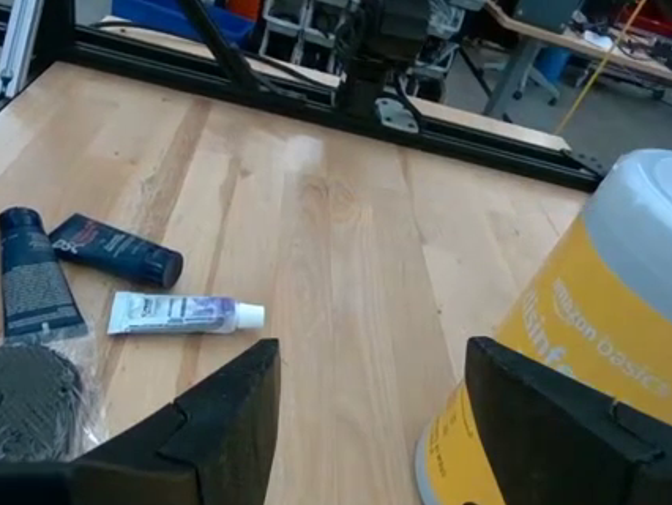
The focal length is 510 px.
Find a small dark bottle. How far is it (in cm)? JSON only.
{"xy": [38, 300], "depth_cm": 31.9}
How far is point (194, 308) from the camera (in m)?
0.344
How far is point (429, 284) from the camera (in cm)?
46.0
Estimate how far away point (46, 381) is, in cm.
28.4
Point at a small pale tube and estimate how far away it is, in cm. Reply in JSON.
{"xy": [142, 313], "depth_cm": 33.7}
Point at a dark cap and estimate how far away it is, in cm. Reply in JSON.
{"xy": [164, 261], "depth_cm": 35.9}
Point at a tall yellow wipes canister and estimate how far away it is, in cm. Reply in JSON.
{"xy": [669, 308], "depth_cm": 17.0}
